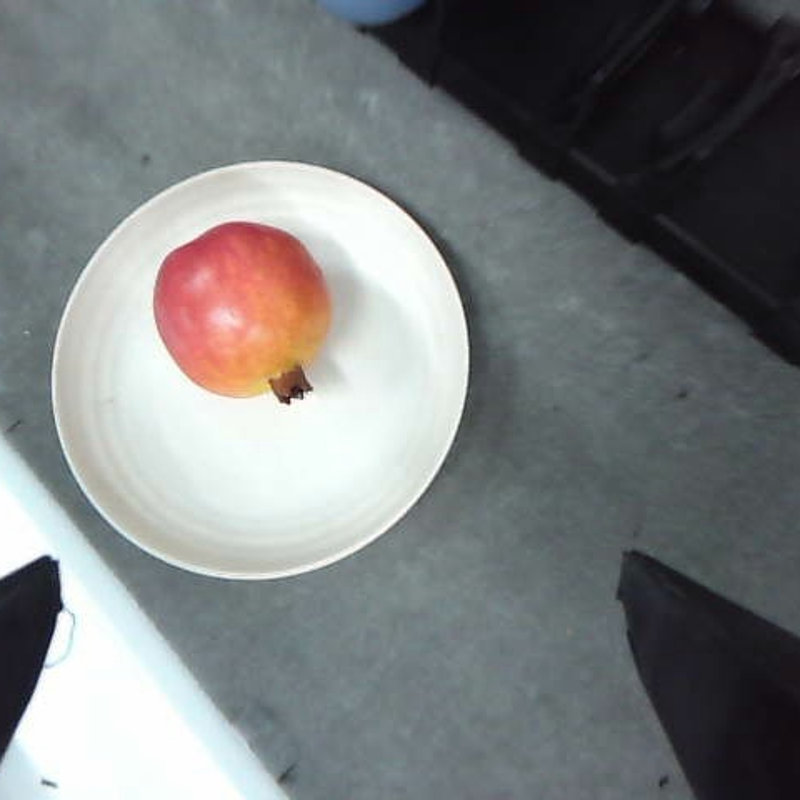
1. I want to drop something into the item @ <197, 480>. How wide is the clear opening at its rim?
19.2 cm
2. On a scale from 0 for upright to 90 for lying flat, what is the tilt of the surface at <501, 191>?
90°
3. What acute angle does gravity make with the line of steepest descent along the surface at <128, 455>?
67°
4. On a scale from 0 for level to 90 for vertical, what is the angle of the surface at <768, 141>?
3°
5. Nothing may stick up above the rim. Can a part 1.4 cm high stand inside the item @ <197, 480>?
yes
